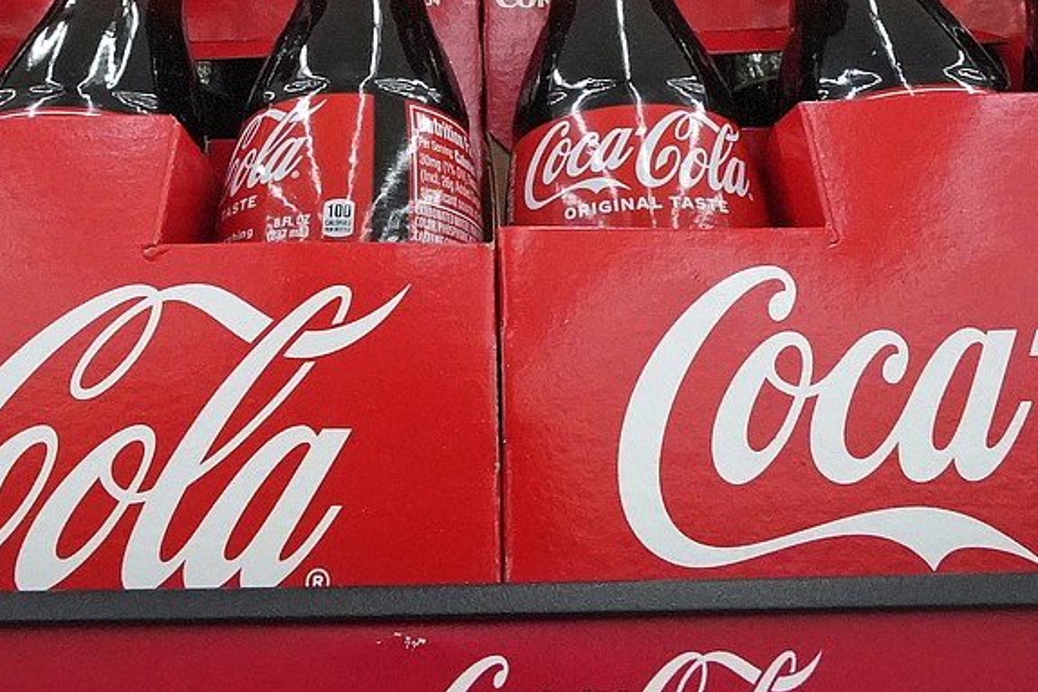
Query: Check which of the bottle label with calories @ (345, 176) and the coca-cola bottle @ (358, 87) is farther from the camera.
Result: coca-cola bottle
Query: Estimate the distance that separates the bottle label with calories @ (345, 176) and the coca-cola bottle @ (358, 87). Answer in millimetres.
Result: 44
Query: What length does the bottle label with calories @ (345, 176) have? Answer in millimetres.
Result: 54
